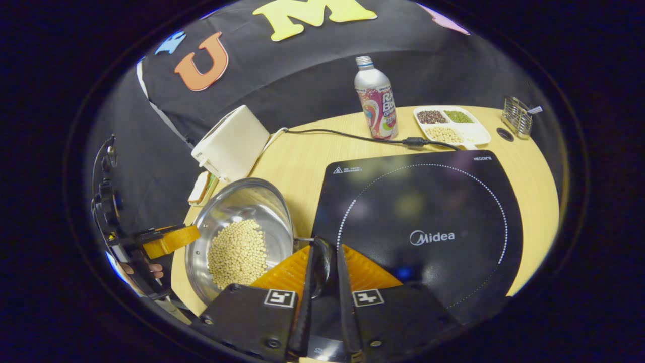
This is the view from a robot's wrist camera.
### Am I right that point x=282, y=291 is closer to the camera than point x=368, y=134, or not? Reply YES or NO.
YES

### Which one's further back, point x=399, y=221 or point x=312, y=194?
point x=312, y=194

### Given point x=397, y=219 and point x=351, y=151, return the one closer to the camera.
point x=397, y=219

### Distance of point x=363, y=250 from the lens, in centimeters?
15.5

